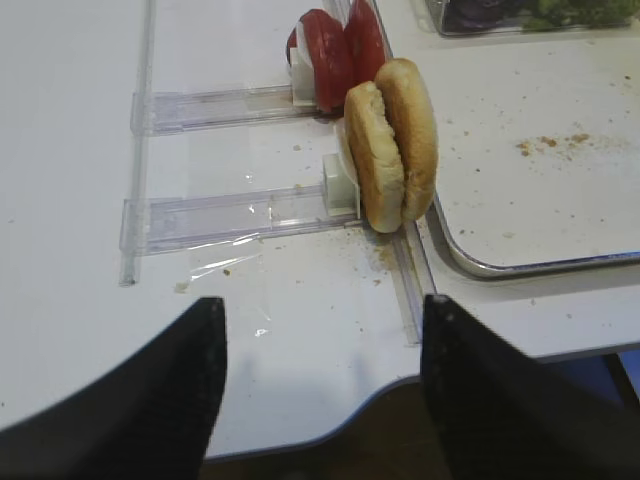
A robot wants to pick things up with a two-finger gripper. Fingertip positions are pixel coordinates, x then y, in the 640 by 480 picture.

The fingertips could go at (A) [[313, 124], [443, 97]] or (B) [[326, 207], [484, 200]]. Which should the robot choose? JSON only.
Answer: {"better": "A", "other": "slips"}

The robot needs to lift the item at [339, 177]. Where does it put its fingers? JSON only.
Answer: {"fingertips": [[314, 137], [463, 134]]}

